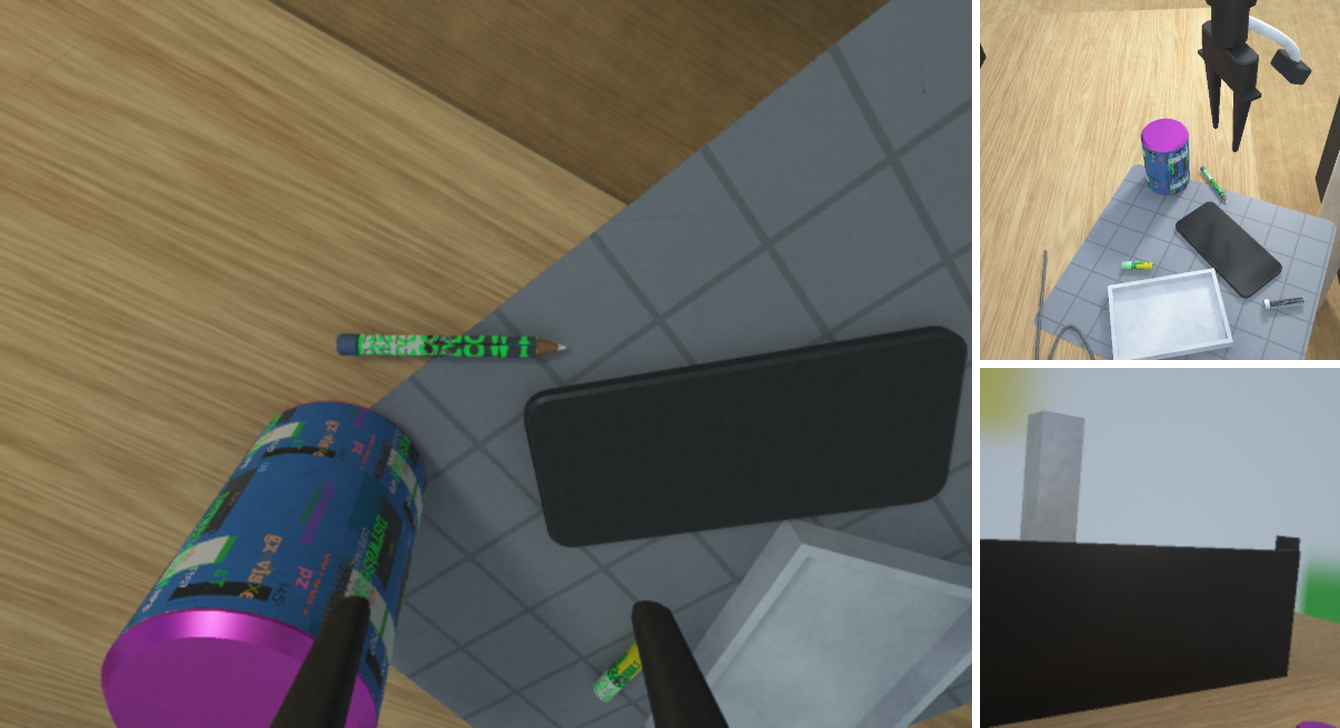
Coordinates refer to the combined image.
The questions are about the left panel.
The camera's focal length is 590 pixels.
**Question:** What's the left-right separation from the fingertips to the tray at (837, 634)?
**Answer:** Right: 16.2 cm.

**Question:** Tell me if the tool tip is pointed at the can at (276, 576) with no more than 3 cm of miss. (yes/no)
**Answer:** No.

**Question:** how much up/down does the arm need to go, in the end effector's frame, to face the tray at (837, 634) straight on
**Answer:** Down: 15.5 cm.

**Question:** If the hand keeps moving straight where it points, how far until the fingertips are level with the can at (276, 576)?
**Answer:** 3.4 cm.

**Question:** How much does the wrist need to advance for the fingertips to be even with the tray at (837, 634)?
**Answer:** 11.7 cm.

